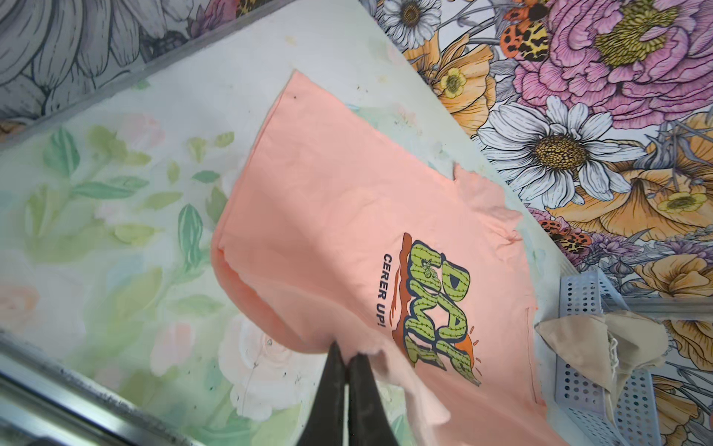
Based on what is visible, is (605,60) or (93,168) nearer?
(93,168)

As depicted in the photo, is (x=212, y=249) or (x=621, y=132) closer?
(x=212, y=249)

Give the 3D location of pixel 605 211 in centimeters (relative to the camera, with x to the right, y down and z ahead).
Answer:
(64.3, -0.8, 62.1)

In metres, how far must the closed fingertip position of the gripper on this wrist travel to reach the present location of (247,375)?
0.227

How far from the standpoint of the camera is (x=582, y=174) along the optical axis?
1.937 ft

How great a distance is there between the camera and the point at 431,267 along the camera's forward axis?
1.453ft

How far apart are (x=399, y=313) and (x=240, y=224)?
25.7 cm

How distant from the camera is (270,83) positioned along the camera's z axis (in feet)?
1.237

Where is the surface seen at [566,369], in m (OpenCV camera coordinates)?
(0.476, 0.313, 0.544)

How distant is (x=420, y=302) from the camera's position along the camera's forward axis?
16.08 inches

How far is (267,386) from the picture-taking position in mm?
271

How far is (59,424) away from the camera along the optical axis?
0.637 ft

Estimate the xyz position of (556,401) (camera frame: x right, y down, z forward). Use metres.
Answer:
(0.438, 0.364, 0.523)

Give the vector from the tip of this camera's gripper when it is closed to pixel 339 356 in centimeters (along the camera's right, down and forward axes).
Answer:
(-0.2, -0.7, -1.1)

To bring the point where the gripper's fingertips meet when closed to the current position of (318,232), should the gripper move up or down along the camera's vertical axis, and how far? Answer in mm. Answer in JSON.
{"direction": "up", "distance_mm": 29}

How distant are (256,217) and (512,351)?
0.540m

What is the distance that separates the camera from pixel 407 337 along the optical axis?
37.6 cm

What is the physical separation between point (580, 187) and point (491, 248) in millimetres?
290

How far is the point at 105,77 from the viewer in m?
0.302

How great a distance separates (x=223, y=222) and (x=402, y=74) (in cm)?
48.9

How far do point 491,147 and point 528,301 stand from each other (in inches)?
14.24

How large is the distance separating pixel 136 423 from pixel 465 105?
2.459 ft

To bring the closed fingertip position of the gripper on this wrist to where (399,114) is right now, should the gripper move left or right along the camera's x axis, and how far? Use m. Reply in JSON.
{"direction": "right", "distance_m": 0.108}

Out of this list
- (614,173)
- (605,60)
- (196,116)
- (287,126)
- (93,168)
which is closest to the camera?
(93,168)

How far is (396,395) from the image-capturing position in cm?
34.3

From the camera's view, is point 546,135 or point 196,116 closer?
point 196,116

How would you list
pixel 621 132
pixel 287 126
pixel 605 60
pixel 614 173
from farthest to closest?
pixel 614 173
pixel 621 132
pixel 605 60
pixel 287 126
